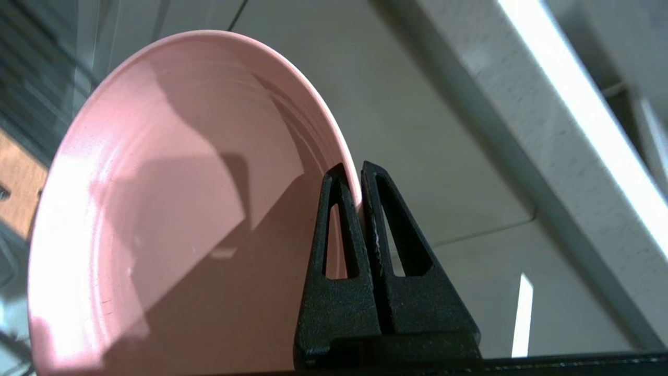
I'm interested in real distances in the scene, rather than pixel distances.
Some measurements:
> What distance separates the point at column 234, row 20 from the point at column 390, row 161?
8.5 in
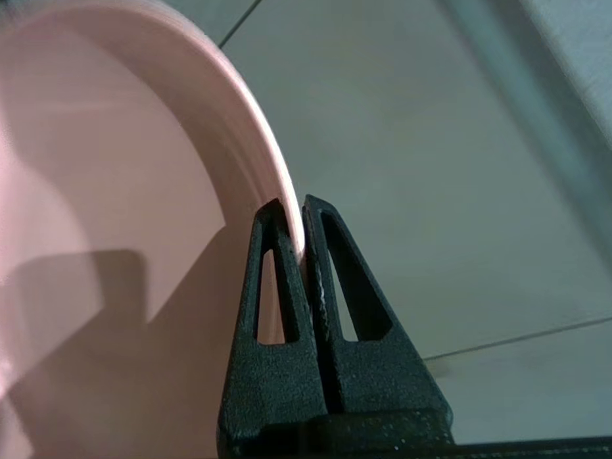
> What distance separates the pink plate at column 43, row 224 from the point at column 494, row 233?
11.4 in
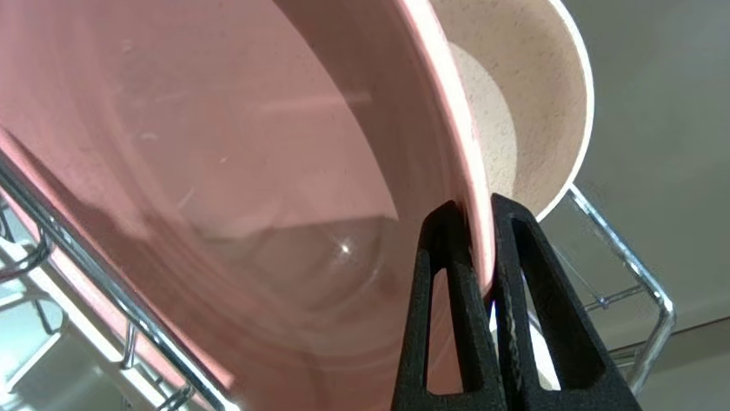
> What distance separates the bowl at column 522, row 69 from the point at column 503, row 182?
2.2 in
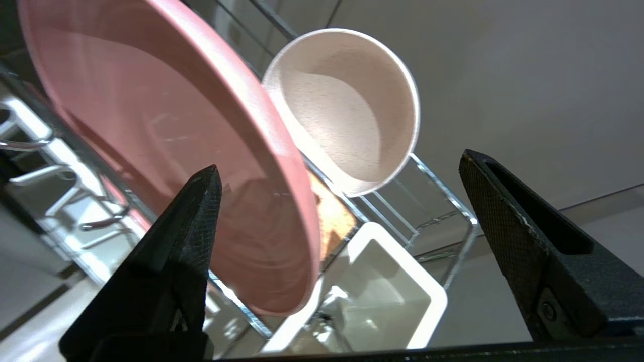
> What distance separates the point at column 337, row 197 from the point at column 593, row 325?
7.2 in
